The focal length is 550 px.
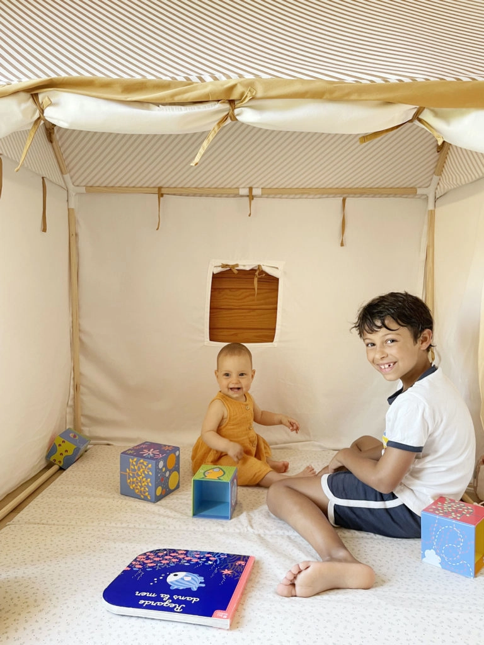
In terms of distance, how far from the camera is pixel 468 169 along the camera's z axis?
2.13 metres

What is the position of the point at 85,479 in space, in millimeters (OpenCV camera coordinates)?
(-634, 634, 2225)

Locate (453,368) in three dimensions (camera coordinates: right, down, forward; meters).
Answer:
(0.87, 0.19, 2.26)

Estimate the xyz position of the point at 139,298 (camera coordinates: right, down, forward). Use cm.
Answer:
(-50, -12, 266)

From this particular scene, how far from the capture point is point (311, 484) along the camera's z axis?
71.6 inches

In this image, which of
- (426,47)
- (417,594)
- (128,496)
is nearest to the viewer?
(417,594)

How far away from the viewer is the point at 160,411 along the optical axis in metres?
2.70

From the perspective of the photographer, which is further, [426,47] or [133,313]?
[133,313]

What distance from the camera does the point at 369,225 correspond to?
8.49 feet

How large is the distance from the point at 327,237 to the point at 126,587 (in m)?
1.76

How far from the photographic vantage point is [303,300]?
2.63 m

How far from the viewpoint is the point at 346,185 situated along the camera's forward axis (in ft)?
8.36

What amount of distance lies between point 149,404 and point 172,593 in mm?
1390

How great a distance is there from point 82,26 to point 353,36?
32.7 inches

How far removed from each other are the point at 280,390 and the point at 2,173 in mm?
1519

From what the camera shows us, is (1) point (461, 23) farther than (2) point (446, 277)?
No

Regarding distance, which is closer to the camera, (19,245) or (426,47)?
(426,47)

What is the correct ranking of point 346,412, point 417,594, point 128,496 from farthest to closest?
1. point 346,412
2. point 128,496
3. point 417,594

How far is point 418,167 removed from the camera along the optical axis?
2441 millimetres

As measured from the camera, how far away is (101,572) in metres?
1.50

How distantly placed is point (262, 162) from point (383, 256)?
716mm

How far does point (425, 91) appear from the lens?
4.93 ft

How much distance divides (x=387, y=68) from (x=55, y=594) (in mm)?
1673
